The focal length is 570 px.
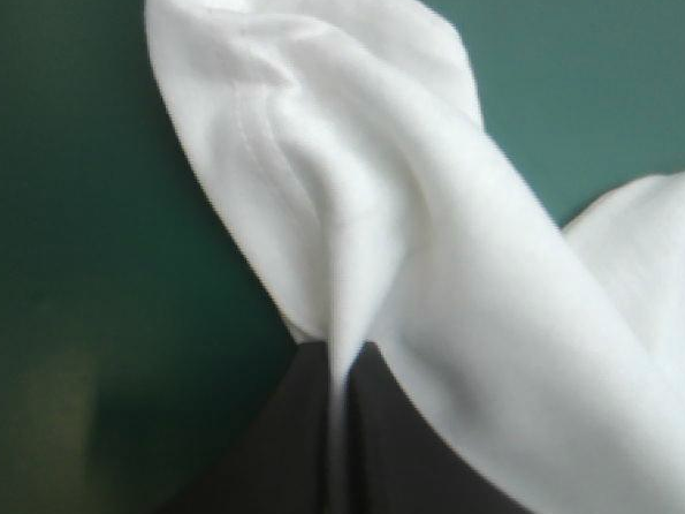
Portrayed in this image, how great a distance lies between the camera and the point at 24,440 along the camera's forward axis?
4.87 inches

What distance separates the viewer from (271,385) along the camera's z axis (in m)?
0.124

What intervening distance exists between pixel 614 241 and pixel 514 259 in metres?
0.025

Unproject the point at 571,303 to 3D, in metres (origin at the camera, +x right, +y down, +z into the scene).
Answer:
(0.045, 0.009, 0.114)

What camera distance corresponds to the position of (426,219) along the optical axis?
4.62 inches

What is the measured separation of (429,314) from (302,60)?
5.9cm

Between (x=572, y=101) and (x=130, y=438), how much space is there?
4.71 inches

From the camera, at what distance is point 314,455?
79 millimetres

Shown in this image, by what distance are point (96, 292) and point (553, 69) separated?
0.110 meters

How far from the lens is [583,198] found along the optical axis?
124mm

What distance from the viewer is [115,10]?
12.2 cm

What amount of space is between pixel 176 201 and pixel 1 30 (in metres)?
0.052

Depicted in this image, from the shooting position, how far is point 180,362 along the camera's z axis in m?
0.124

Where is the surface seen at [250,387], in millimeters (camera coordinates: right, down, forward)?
(-20, 28, 124)

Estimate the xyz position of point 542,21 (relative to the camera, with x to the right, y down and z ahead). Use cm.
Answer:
(4.3, -5.1, 12.3)

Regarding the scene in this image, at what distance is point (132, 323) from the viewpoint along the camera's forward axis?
123mm

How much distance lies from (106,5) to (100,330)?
0.070 meters

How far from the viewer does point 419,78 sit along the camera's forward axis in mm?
120
